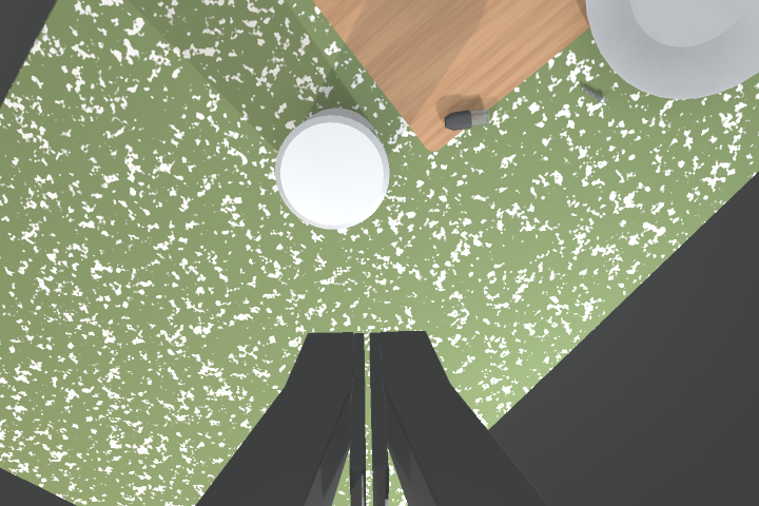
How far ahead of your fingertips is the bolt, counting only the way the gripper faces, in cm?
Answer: 32.3 centimetres
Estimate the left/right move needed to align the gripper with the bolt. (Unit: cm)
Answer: 19.2 centimetres to the right
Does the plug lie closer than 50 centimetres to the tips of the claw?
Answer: Yes
